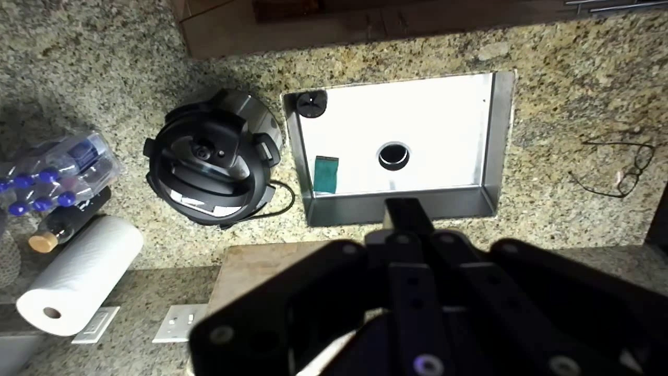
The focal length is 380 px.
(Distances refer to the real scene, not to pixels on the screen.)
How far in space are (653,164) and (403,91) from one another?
0.628 meters

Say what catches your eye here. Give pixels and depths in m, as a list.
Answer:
- sink (503, 140): 0.938 m

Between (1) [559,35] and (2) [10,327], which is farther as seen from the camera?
(2) [10,327]

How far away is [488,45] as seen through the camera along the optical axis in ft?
2.621

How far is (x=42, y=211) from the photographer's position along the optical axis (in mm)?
867

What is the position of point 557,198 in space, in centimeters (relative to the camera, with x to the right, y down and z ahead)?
(57.0, 2.6, 98.7)

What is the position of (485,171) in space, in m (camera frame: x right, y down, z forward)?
(0.429, -0.049, 1.105)

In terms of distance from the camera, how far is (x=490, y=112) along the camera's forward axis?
3.350 feet

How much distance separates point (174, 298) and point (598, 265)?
3.783ft

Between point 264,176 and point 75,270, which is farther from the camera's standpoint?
point 75,270

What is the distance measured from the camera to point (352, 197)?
3.879 feet

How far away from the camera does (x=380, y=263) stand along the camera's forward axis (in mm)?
121

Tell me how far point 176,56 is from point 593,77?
2.962ft

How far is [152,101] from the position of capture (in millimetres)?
896

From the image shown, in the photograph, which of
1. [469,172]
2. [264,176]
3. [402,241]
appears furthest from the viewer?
[469,172]

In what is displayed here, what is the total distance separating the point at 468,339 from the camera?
0.086 metres

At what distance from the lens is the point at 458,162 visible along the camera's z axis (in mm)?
1127

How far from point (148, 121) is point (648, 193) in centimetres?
125.5
